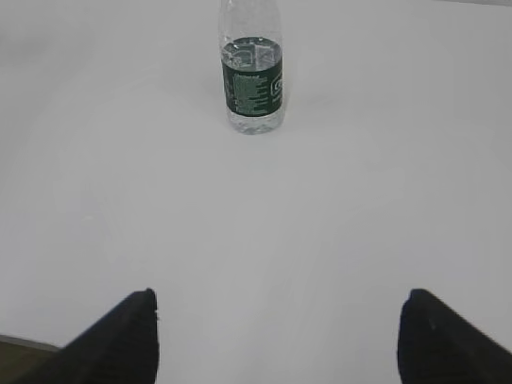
tool tip to the bottle, distance please
Answer in cm.
34.5
